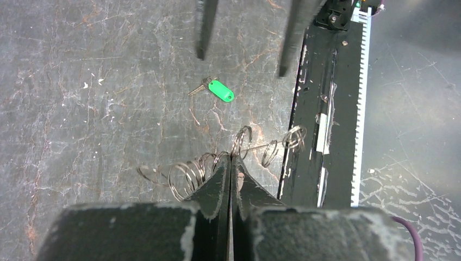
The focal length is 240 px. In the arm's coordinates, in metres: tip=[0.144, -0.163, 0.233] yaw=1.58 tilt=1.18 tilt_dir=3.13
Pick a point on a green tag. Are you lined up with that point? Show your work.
Green tag: at (216, 87)
Spot straight below the gripper: (225, 186)
Gap right in the picture ≈ -0.017 m
Gap up in the picture ≈ 0.166 m
Picture right, in the arm's axes = (cos(yaw), sin(yaw)) = (cos(1.58), sin(1.58)) = (-0.009, 1.000)
Picture up, in the arm's axes = (-sin(yaw), cos(yaw)) = (-1.000, -0.009)
Move = gap right × picture right + gap up × picture up = -0.017 × (-0.009, 1.000) + 0.166 × (-1.000, -0.009) = (-0.166, -0.018) m
New position = tip + move = (0.144, -0.163) + (-0.166, -0.018) = (-0.022, -0.181) m
Distance to move = √((-0.166)² + (-0.018)²) = 0.167 m
Lined up (within 0.02 m)? 0.167 ≥ 0.02, so no
